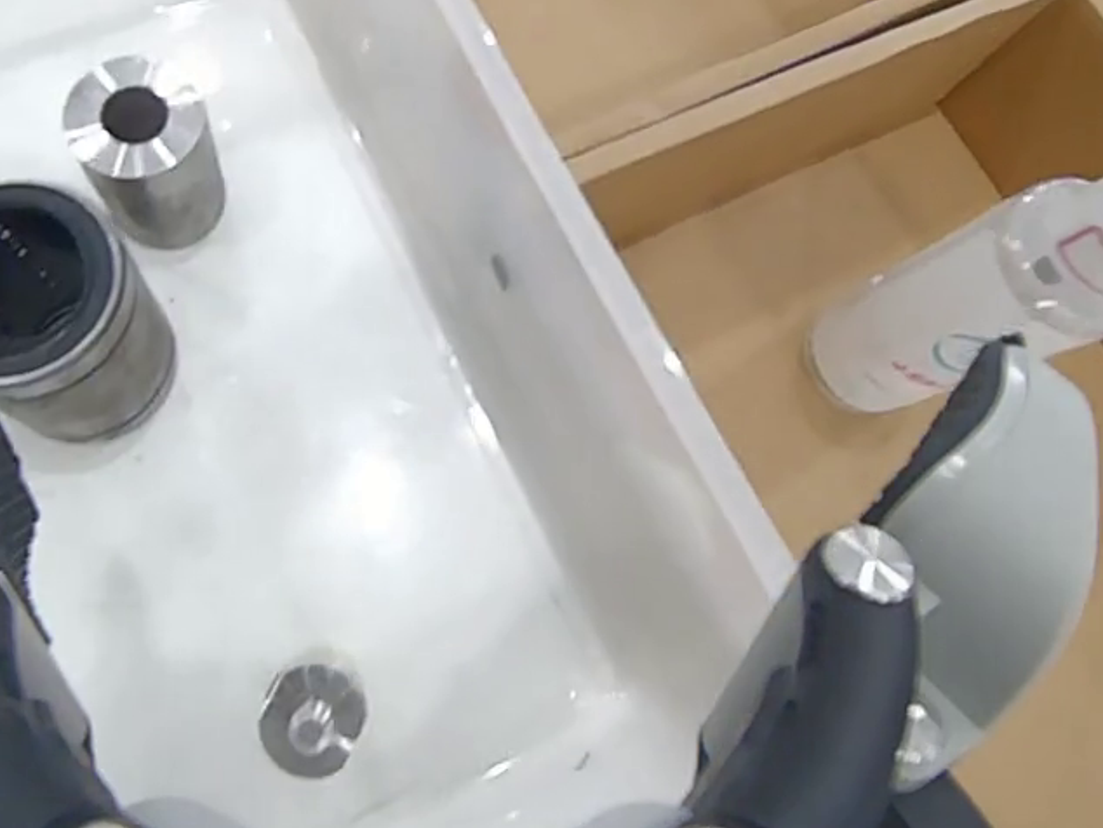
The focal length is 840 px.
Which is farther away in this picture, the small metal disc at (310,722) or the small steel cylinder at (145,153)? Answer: The small steel cylinder.
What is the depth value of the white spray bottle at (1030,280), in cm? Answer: Looks like 18.6 centimetres.
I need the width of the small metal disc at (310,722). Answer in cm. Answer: Something like 2.2 centimetres.
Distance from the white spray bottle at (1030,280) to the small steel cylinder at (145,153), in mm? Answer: Approximately 218 millimetres.
